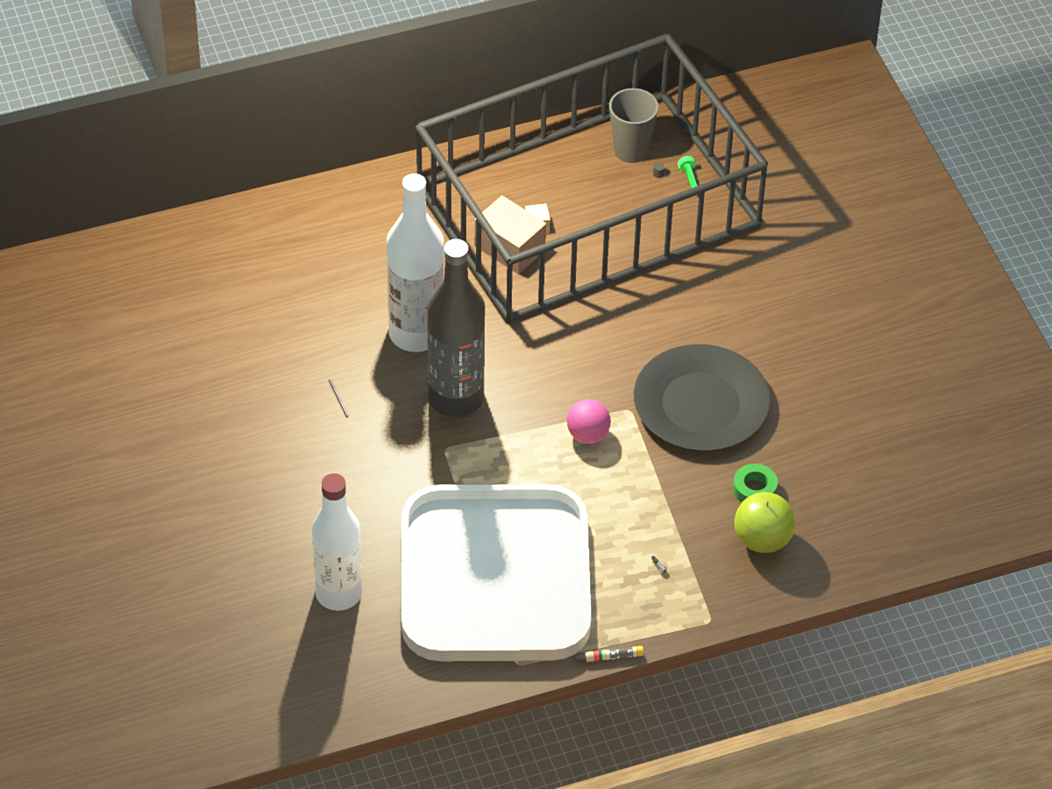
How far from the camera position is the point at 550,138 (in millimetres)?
4776

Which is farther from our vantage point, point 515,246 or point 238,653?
point 515,246

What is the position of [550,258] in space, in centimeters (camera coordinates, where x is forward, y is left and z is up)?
(464.4, -3.4, 19.1)

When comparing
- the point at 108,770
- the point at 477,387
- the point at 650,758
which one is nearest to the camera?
the point at 108,770

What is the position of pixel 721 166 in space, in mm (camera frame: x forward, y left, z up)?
(4760, -282, 329)

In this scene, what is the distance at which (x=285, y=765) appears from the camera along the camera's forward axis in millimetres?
4108

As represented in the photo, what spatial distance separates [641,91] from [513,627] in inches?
35.25

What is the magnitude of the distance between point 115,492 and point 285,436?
0.790 feet

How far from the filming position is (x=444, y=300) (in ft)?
14.115

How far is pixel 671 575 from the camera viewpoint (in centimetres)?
430.0

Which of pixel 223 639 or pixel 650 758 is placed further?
pixel 650 758

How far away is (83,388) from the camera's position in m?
4.481

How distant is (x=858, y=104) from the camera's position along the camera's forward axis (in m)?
4.842

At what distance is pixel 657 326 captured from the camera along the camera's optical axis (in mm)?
4568

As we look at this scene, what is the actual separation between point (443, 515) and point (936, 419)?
0.687 metres

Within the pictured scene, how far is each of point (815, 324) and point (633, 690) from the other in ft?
2.481

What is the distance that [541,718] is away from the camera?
5004 millimetres
